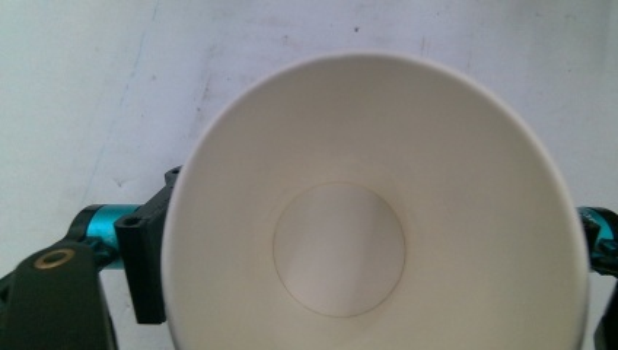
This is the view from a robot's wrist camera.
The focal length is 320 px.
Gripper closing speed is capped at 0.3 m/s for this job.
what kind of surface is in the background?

It's a pale, whitish surface with some scuffs and dark specks.

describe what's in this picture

A view down into an empty white cup between the black and teal parts of a gripper, over a pale scuffed surface.

Kindly provide the distance between pixel [580, 180] and the empty cup at [357, 241].

109 millimetres

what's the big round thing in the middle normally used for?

Holding drinks

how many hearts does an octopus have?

An octopus has three hearts.

How far is pixel [289, 41] from me, looking through this camera?

157 millimetres

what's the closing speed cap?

0.3 m/s

